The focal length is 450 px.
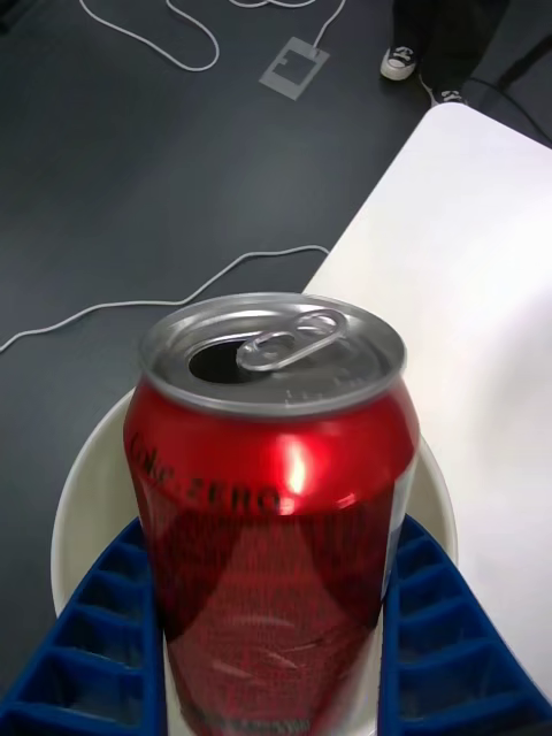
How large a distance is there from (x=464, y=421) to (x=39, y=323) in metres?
1.277

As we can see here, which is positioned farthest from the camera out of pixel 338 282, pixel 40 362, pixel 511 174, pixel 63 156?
pixel 63 156

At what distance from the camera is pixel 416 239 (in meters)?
0.547

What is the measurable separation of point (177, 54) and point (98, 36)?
316mm

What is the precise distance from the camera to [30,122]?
155.5 cm

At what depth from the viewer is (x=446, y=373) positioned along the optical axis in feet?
1.655

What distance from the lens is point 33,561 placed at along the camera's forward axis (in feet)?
3.944

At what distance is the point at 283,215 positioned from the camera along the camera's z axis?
4.741 ft

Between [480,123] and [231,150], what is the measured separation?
3.557 ft

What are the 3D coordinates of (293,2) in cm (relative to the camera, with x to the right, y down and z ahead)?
(7.3, -137.3, 167.0)

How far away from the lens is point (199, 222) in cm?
144.2

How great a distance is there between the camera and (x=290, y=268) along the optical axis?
1.399 metres

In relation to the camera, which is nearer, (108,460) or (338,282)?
(108,460)

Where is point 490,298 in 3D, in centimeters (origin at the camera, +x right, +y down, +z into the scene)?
(25.5, -8.5, 52.9)

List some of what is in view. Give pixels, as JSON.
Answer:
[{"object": "can", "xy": [270, 506]}]

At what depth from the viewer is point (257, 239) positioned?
1423mm

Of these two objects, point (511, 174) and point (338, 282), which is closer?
point (338, 282)

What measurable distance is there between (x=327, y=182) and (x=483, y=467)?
1229 millimetres
